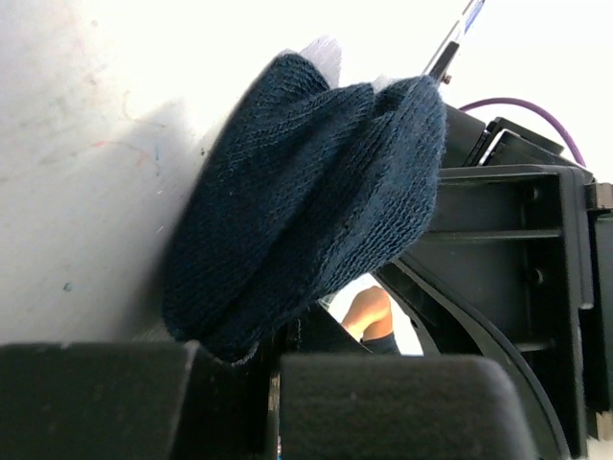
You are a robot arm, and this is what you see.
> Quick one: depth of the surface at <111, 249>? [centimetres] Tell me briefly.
Its depth is about 5.6 cm.
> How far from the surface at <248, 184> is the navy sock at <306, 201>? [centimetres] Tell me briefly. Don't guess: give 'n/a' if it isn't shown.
Just about 1.3 cm.
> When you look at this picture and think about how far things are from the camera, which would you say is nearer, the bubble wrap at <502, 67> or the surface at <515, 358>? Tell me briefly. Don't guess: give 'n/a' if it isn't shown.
n/a
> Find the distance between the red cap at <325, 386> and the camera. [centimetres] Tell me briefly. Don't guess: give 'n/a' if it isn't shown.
n/a
